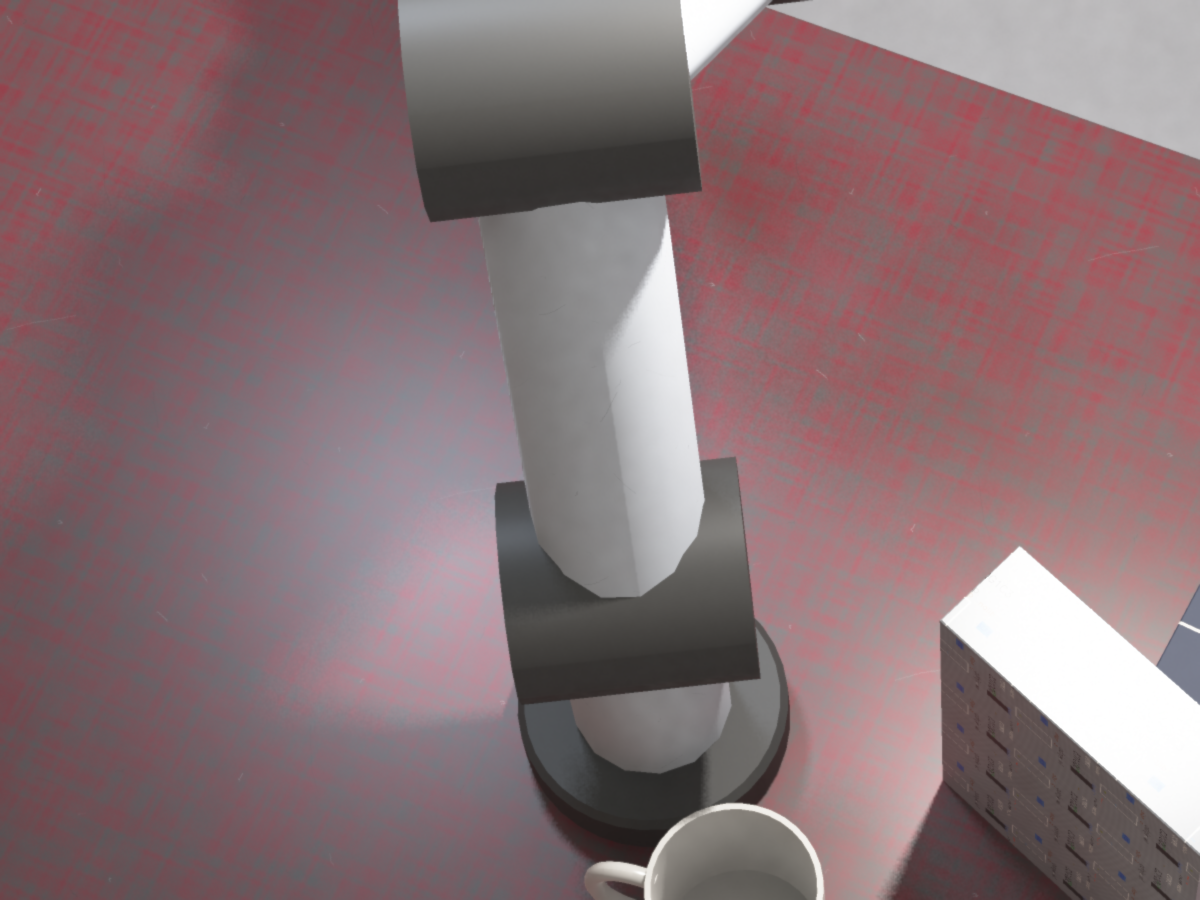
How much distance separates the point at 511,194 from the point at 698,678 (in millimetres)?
333

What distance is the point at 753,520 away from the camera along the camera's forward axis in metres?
2.147

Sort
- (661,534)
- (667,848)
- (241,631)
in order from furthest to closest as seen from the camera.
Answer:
(241,631)
(667,848)
(661,534)

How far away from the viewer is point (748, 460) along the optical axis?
216.2cm

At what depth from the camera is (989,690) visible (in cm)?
189.2

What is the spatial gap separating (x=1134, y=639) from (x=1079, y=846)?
0.576ft

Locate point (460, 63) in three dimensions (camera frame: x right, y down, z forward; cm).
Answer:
(-5.8, -16.2, 164.1)

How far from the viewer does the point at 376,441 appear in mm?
2187

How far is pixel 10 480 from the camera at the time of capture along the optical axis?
219.6 cm

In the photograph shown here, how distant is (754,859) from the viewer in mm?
2040

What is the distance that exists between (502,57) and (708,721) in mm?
501

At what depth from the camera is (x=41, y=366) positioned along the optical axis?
2225 millimetres

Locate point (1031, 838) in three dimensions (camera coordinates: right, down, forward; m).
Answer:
(0.222, 0.200, 2.018)

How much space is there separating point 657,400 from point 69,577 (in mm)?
501

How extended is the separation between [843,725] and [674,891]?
0.136 meters

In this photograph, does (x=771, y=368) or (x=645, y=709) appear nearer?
(x=645, y=709)

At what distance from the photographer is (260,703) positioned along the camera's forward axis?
2.125 meters

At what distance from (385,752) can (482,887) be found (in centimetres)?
9.4

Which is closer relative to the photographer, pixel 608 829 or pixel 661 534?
pixel 661 534

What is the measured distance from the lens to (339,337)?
7.273 feet

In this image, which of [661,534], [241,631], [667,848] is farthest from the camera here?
[241,631]

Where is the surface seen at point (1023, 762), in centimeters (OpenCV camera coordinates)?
(20.9, 15.4, 193.3)

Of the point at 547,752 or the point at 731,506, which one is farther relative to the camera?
the point at 547,752
